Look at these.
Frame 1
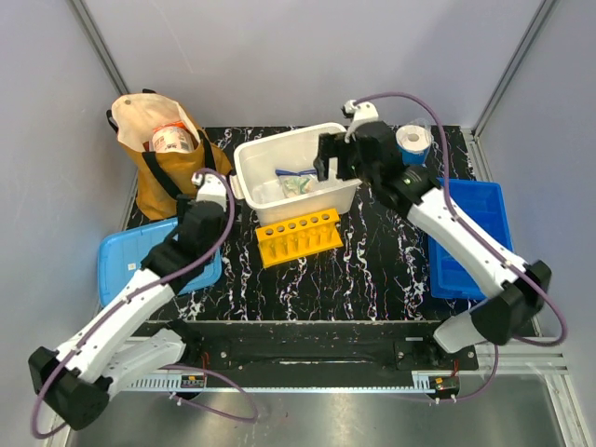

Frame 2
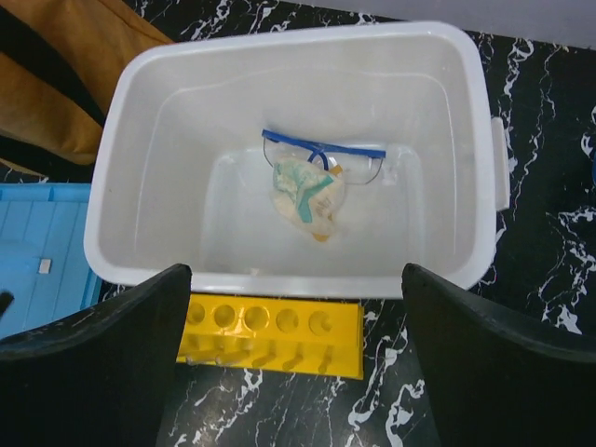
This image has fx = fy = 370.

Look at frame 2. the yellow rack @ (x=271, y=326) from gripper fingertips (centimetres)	21.5
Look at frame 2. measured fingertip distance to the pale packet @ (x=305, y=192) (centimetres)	27.2
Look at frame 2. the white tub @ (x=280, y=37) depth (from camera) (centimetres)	32.8
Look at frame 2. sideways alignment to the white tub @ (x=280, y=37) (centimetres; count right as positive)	-1.7
